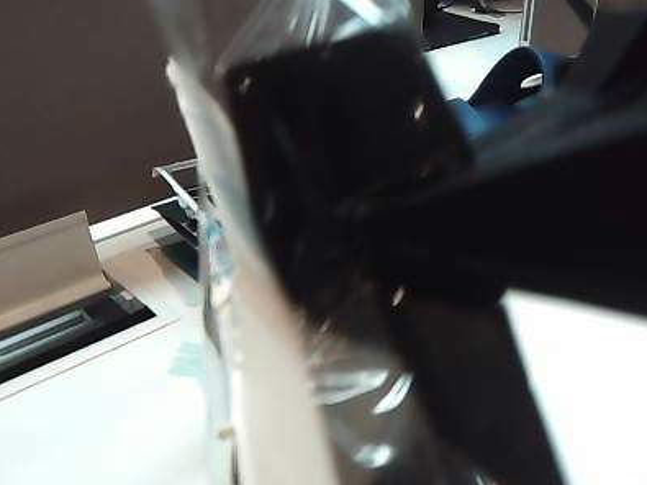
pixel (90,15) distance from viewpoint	573 mm
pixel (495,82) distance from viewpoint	737 mm
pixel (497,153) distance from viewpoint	146 mm
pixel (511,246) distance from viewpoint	137 mm
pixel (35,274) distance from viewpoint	581 mm
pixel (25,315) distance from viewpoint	570 mm
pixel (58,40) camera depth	563 mm
